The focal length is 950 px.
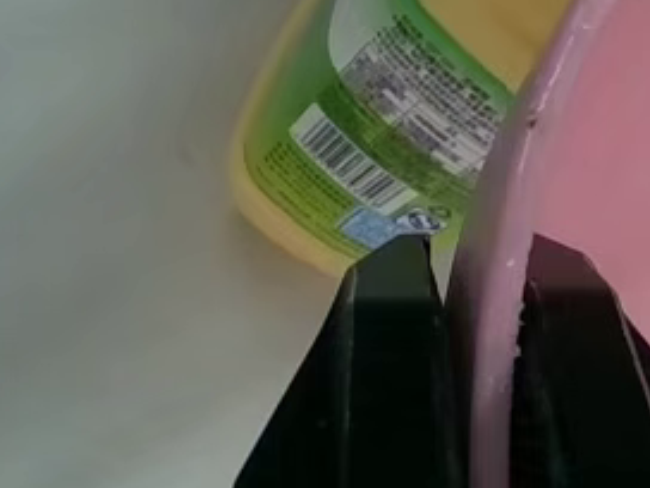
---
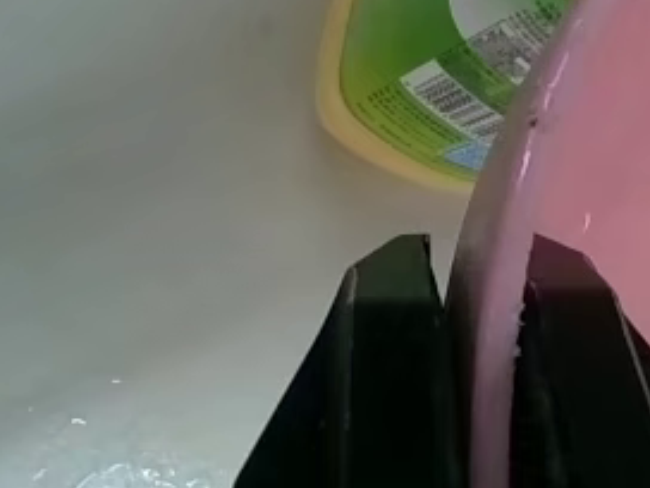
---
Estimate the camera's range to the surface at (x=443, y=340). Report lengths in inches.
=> The distance from the camera to the surface at (x=443, y=340) is 2.8 inches.
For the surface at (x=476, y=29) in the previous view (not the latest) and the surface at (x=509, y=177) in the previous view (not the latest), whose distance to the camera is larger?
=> Out of the surface at (x=476, y=29) in the previous view (not the latest) and the surface at (x=509, y=177) in the previous view (not the latest), the one further from the camera is the surface at (x=476, y=29) in the previous view (not the latest).
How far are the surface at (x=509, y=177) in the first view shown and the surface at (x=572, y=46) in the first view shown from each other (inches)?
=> From the surface at (x=509, y=177) in the first view shown to the surface at (x=572, y=46) in the first view shown it is 0.5 inches.
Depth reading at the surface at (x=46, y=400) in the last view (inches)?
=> The surface at (x=46, y=400) in the last view sits 10.4 inches from the camera.
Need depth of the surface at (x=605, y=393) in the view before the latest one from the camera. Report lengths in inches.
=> The depth at the surface at (x=605, y=393) in the view before the latest one is 2.6 inches.
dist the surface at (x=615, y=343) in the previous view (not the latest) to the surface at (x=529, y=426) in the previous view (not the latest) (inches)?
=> The surface at (x=615, y=343) in the previous view (not the latest) and the surface at (x=529, y=426) in the previous view (not the latest) sit about 0.4 inches from each other.
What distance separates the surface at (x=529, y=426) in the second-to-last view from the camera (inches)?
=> The surface at (x=529, y=426) in the second-to-last view is at a depth of 2.6 inches.
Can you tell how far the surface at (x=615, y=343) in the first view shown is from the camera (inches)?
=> The estimated depth of the surface at (x=615, y=343) in the first view shown from the camera is 2.7 inches.
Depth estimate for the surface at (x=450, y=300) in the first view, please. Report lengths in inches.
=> The camera's distance to the surface at (x=450, y=300) in the first view comes out to 3.1 inches.
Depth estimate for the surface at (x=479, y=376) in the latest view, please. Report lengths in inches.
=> Seen from the camera, the surface at (x=479, y=376) in the latest view lies at a depth of 2.7 inches.
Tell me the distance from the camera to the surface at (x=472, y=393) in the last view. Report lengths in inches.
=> The depth at the surface at (x=472, y=393) in the last view is 2.7 inches.
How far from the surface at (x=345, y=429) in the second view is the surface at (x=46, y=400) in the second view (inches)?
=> The distance of the surface at (x=46, y=400) in the second view from the surface at (x=345, y=429) in the second view is about 8.5 inches.
